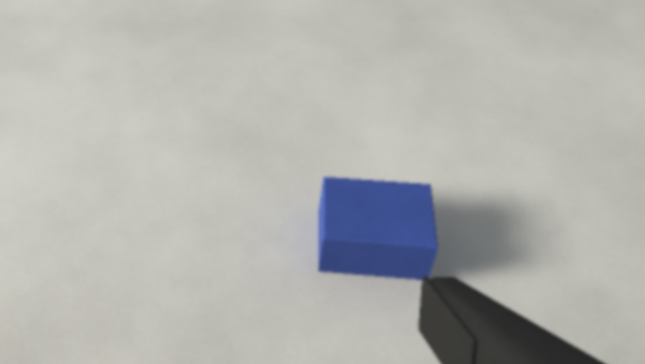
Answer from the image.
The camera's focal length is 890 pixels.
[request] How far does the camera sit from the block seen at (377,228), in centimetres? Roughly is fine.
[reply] Roughly 24 centimetres from the viewpoint.
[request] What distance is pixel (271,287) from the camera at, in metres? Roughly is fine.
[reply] I'd say 0.24 metres.
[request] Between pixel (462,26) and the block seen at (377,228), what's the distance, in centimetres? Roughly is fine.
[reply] Just about 11 centimetres.
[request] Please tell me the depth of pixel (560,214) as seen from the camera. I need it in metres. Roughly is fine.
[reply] 0.27 metres or so.
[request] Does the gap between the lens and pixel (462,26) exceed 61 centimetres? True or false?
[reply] False
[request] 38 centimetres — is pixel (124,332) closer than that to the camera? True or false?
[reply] True
